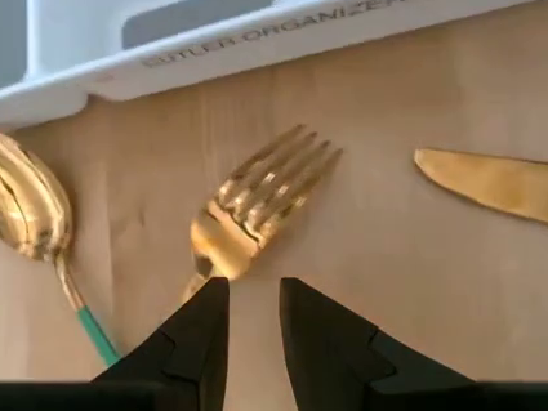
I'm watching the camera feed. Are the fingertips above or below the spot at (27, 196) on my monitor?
The fingertips appear below the spot at (27, 196) in the shot.

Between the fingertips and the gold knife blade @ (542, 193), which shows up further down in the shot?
In the shot, the fingertips appear further down.

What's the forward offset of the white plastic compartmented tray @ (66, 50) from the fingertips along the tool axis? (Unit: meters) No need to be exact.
0.07 m or so.

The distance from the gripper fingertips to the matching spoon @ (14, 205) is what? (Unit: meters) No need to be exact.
Close to 0.12 m.

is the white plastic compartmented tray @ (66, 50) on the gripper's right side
No.

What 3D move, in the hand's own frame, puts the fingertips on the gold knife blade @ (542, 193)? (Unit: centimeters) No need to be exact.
Move the gripper 9 cm right, 2 cm up and 3 cm forward.

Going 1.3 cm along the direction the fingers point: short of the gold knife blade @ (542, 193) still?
Yes.

